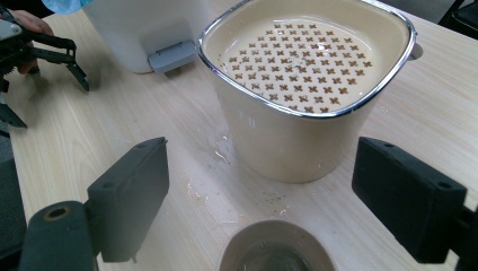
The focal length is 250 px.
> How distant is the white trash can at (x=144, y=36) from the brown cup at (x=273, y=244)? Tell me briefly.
Somewhere around 30.2 cm.
